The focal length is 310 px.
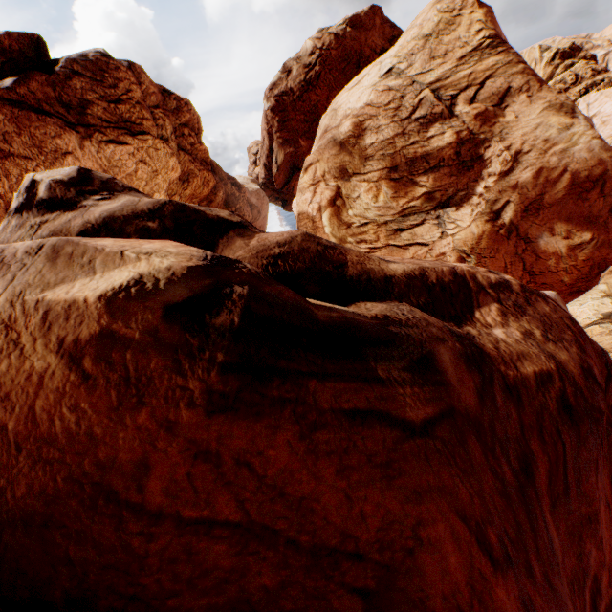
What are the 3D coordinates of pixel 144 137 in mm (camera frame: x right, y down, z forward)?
(-12506, -13100, 23750)

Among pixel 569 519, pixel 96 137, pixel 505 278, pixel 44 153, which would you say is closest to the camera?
pixel 569 519

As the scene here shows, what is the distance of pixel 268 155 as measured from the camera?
4831cm

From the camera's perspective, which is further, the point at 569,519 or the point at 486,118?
the point at 486,118

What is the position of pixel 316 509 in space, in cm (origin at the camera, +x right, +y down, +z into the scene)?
(8, 152, 229)

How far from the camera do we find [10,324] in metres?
2.44

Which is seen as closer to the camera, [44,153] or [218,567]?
[218,567]

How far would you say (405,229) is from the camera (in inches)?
973

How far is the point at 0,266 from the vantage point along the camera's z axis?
277 cm

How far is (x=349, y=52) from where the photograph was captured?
142ft

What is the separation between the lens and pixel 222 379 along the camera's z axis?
90.0 inches

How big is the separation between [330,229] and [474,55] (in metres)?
18.2

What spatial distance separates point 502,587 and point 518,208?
2523 centimetres

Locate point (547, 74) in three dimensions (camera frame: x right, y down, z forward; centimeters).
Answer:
(4725, -4537, 5988)

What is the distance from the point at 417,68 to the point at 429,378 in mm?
32714

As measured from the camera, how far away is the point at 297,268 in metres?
5.75

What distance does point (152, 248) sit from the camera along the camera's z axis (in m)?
3.10

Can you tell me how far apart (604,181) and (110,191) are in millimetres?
27682

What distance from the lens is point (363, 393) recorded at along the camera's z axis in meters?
2.91

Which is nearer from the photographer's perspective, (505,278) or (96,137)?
(505,278)

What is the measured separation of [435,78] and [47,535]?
33449mm

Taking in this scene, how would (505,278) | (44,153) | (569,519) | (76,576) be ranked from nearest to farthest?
(76,576) < (569,519) < (505,278) < (44,153)

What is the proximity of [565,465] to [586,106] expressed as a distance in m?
71.5
